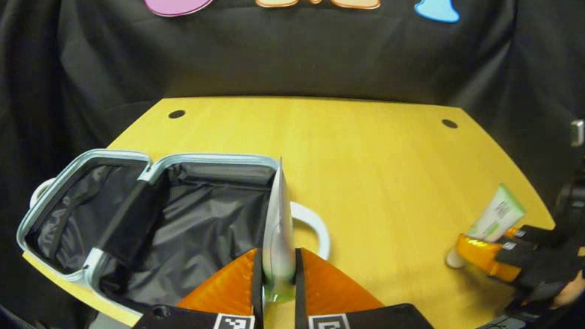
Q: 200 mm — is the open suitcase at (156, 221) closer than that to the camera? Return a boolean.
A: False
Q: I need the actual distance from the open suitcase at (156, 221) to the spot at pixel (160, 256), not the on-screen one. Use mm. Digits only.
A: 70
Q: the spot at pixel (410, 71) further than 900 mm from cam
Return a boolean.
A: False
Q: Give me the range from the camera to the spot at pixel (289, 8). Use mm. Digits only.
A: 514
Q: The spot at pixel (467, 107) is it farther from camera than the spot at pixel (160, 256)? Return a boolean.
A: True
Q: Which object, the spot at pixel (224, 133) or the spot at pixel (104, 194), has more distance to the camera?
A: spot at pixel (224, 133)
